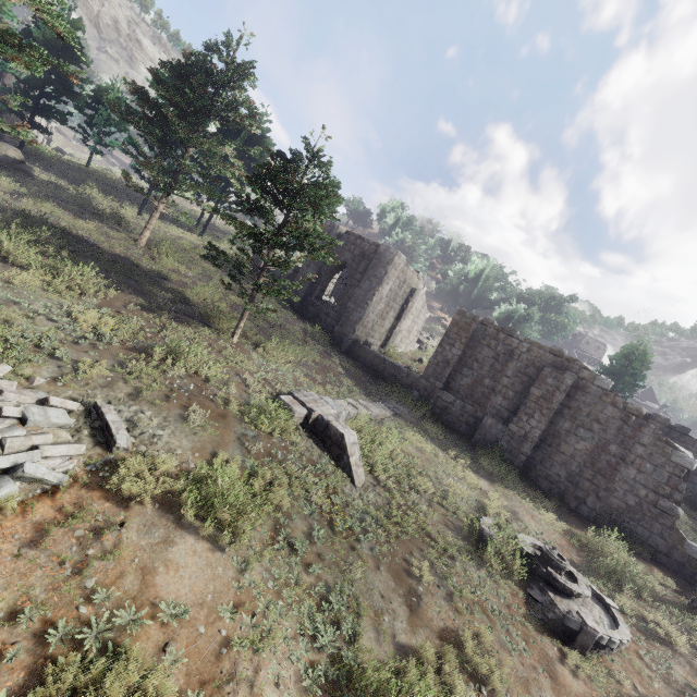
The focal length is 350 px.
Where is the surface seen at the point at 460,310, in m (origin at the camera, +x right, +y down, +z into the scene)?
(5.99, -2.02, 18.70)

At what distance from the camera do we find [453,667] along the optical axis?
613 cm

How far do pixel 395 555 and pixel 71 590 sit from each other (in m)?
6.22

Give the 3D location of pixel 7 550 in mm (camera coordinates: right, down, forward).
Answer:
(-4194, 2482, 4281)

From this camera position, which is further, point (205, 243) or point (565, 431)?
point (205, 243)

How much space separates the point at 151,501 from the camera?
18.2 ft

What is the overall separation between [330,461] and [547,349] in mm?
12454

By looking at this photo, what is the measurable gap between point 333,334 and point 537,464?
42.0ft

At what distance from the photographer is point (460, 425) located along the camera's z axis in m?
18.0

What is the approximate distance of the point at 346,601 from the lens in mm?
6457

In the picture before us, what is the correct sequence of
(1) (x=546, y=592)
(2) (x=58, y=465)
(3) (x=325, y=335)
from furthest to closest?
(3) (x=325, y=335)
(1) (x=546, y=592)
(2) (x=58, y=465)

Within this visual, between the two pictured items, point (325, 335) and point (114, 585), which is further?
point (325, 335)

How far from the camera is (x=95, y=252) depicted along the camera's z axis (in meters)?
13.7

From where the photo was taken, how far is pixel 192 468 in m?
6.76

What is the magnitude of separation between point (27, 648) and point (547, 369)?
17.8m

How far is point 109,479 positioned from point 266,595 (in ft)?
10.4

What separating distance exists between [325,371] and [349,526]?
8498mm

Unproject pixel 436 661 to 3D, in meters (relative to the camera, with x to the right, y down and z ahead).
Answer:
(1.50, 5.34, 5.95)

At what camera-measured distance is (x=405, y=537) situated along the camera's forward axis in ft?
28.9

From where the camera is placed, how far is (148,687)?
3807mm

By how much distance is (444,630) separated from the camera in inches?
273

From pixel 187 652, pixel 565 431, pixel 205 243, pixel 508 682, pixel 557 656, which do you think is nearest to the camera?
pixel 187 652

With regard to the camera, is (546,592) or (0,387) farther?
(546,592)
